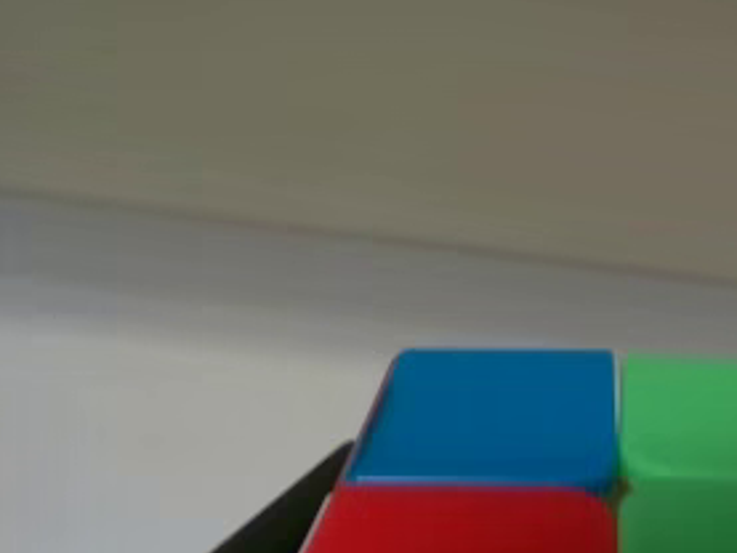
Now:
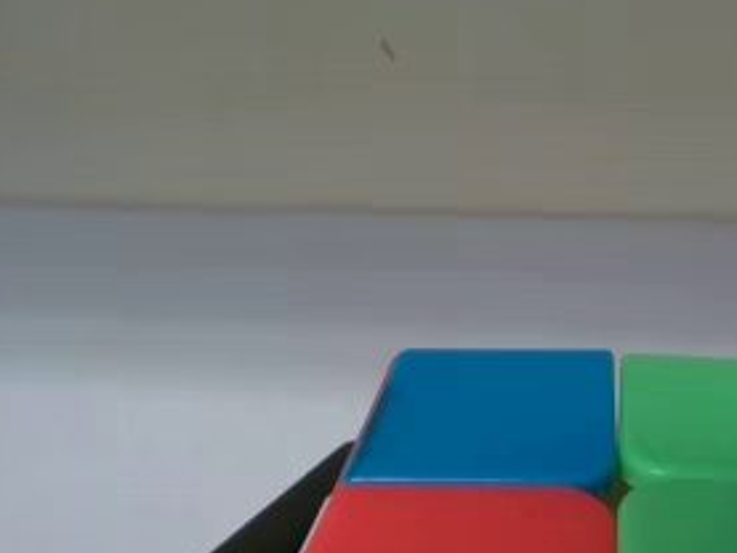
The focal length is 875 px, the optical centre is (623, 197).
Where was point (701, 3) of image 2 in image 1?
[548, 113]
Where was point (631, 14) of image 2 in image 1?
[499, 113]
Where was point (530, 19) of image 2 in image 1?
[427, 107]
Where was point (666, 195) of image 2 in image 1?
[506, 236]
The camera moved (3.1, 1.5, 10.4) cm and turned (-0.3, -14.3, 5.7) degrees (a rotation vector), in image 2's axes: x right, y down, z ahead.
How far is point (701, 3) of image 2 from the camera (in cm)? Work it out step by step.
Match in image 1: (548, 113)
Lens distortion: small
Corrected for the turn = (548, 113) rotated by (0.3, 14.3, -5.7) degrees = (759, 105)
Shift in y = 105 - 3 = 102 px
Pixels from centre = 105 - 197 = -92 px
Depth = (focal length × move down - pixels from centre × move ahead) / shift = (875 × 1.5 - (-92) × 10.4) / 102 = (1312.5 - (-956.8)) / 102 = 2269.3 / 102 = 22.2 cm
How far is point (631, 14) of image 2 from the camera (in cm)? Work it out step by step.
Match in image 1: (499, 113)
Lens distortion: small
Corrected for the turn = (499, 113) rotated by (0.3, 14.3, -5.7) degrees = (710, 111)
Shift in y = 111 - 14 = 97 px
Pixels from centre = 111 - 197 = -86 px
Depth = (focal length × move down - pixels from centre × move ahead) / shift = (875 × 1.5 - (-86) × 10.4) / 97 = (1312.5 - (-894.4)) / 97 = 2206.9 / 97 = 22.8 cm
